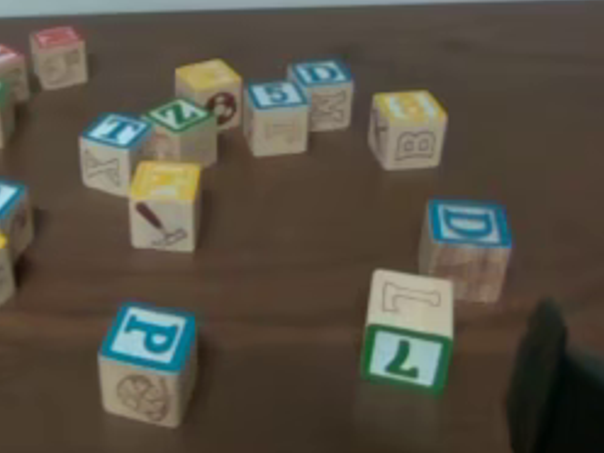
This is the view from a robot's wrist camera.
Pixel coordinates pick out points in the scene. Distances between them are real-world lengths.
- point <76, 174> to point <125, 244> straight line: 2.6 inches
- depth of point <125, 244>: 14.7 inches
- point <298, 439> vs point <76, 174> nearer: point <298, 439>
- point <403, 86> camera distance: 20.2 inches
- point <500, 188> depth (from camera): 17.0 inches
